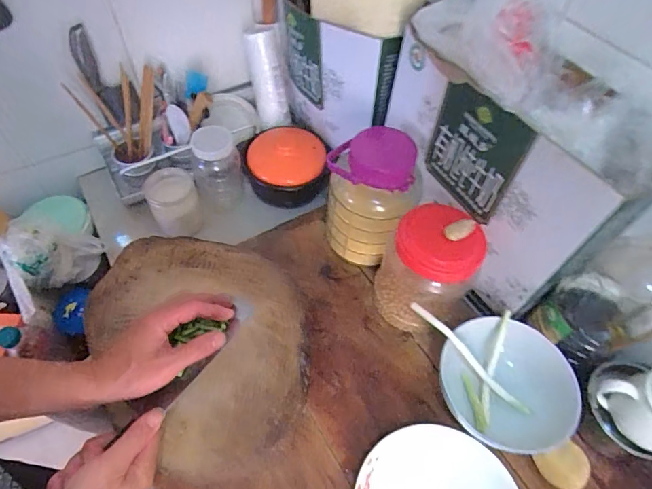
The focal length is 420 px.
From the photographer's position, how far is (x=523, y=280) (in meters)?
0.572

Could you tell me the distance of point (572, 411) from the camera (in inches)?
21.42

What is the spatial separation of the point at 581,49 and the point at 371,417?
0.539 meters

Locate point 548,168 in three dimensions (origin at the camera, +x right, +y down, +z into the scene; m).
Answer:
(0.239, -0.081, 0.468)

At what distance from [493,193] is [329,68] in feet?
1.136

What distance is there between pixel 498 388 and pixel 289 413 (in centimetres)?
29.7

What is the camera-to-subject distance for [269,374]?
1.658 feet

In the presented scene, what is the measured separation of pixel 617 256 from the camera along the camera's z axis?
55.0 centimetres

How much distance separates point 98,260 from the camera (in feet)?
2.471

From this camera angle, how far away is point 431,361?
0.644m

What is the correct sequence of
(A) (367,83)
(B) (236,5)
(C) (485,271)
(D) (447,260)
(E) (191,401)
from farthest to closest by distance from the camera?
1. (B) (236,5)
2. (A) (367,83)
3. (C) (485,271)
4. (D) (447,260)
5. (E) (191,401)

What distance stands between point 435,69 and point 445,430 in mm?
467

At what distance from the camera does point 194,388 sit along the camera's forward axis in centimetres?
49.9

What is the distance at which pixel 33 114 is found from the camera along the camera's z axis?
76.3cm

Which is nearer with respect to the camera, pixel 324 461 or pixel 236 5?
pixel 324 461

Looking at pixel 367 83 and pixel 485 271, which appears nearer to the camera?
pixel 485 271

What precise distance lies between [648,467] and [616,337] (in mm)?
213

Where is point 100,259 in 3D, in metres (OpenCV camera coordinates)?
(-0.417, 0.028, 0.754)

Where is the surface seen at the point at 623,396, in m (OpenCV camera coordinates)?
(0.374, 0.193, 0.538)

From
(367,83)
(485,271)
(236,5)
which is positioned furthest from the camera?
(236,5)

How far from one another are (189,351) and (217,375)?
0.294 ft

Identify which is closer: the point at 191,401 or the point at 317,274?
the point at 191,401

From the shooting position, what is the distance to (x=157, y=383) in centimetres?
42.4
